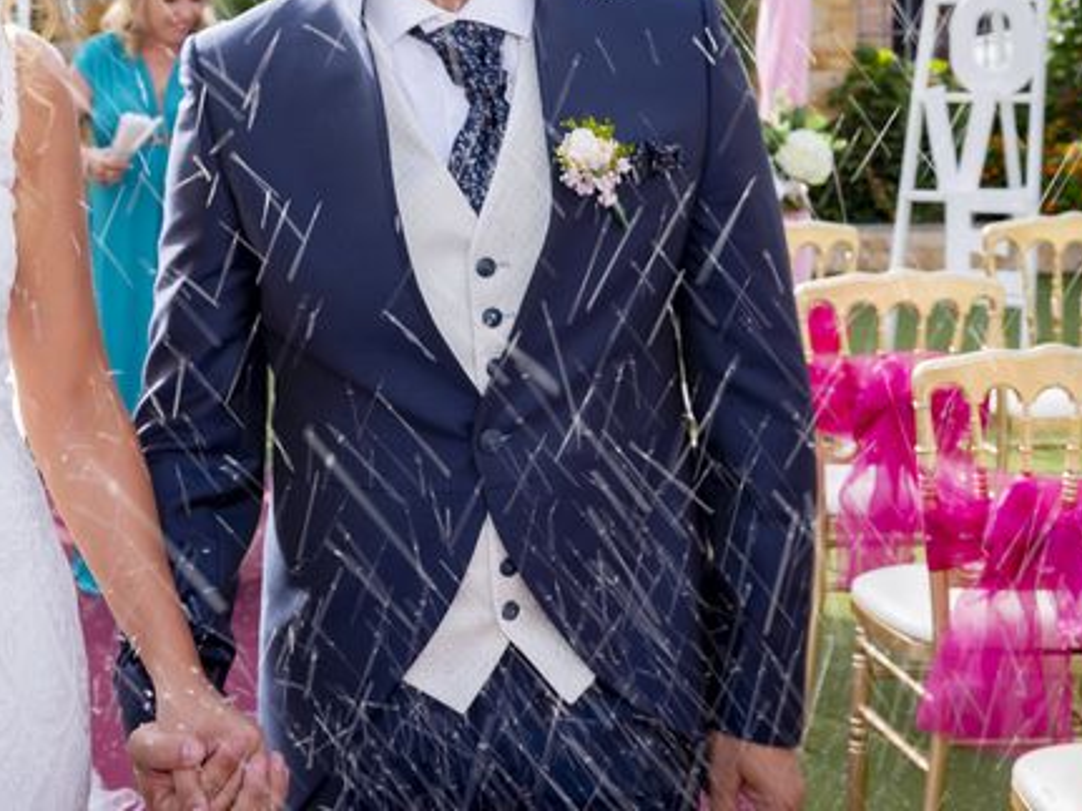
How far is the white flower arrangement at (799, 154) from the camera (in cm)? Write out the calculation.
Edge pixels: (800, 107), (800, 213)
True size ≈ 36.7 cm
Apparent size = 213 − 107 = 106 px
Focal length ≈ 1800 px
Distance from the camera = focal length × true size / apparent size = 1800 × 36.7 / 106 = 623.2 cm
